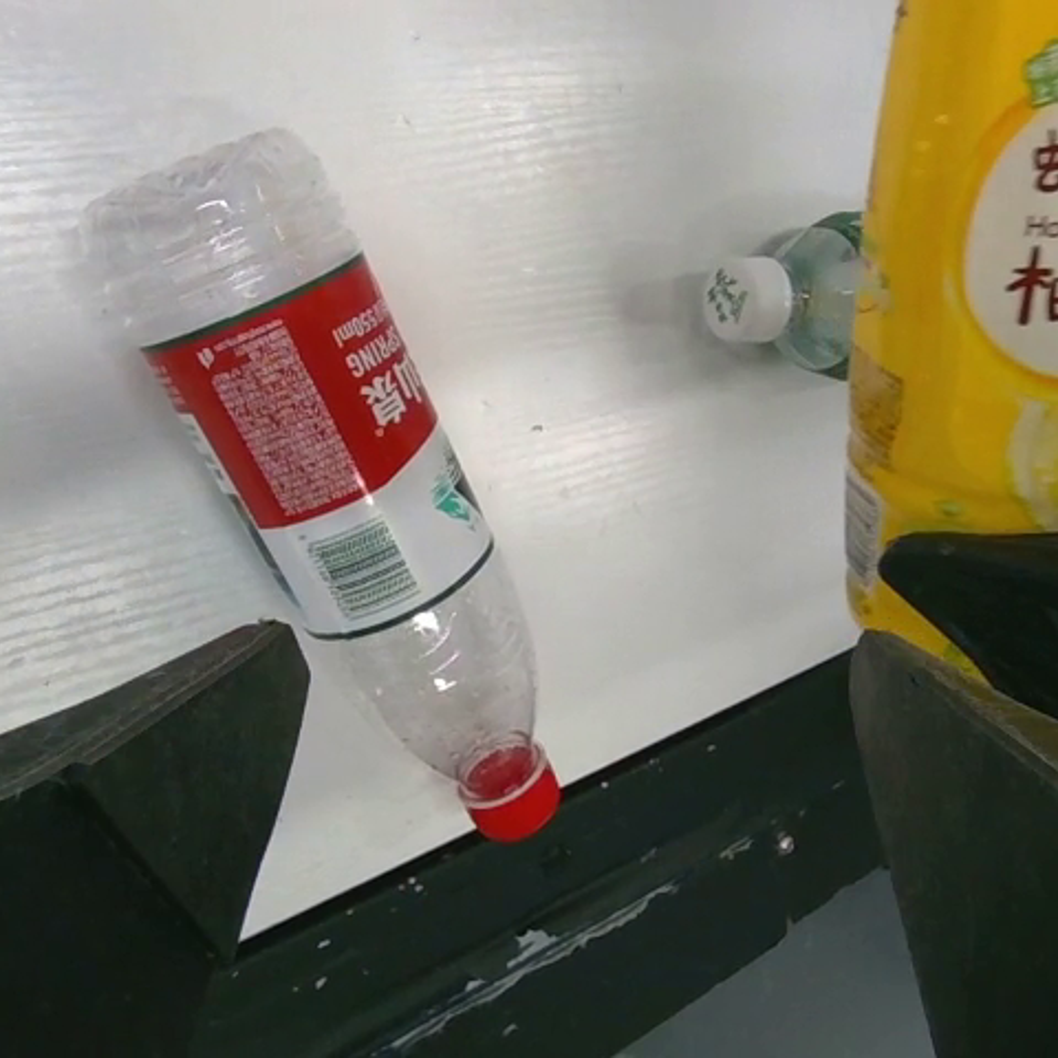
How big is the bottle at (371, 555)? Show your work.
Physical size ≈ 22.2 cm
Edges: (176, 165), (513, 839)
Apparent size = √((513 − 176)² + (839 − 165)²) = 754 px
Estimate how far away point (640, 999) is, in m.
0.428
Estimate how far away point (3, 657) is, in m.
0.264
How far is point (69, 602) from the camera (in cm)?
27.1
